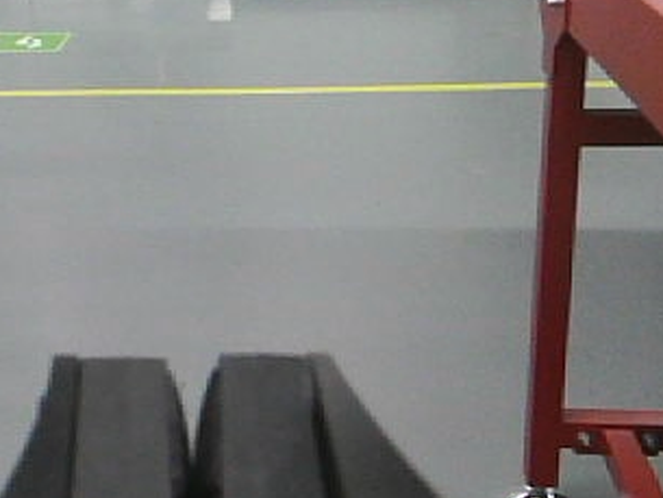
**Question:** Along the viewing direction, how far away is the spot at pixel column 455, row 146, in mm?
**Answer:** 2715 millimetres

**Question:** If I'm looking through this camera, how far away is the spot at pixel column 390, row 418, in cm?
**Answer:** 171.3 centimetres

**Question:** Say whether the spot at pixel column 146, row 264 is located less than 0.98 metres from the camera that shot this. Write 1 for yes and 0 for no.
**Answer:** 0

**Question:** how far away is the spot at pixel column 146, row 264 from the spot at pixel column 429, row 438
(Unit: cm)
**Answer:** 73.2 centimetres

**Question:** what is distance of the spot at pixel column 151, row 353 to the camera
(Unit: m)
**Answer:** 1.859 metres

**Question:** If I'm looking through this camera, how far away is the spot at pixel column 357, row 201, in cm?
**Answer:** 242.0 centimetres

